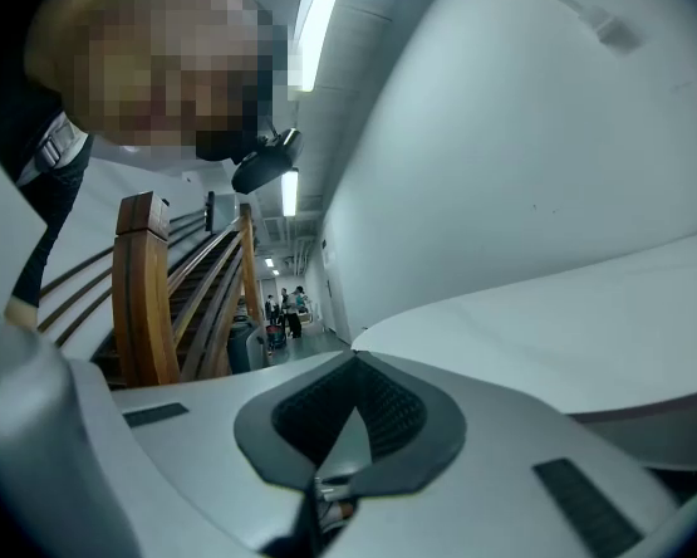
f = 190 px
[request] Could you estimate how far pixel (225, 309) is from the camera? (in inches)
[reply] 65.2
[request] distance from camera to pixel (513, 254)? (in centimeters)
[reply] 57.5
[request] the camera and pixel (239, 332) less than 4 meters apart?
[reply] Yes
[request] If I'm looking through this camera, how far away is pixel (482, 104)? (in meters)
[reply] 0.468
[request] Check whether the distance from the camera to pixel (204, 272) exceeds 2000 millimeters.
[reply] No
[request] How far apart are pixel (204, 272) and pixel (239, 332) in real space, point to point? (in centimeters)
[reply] 74.9
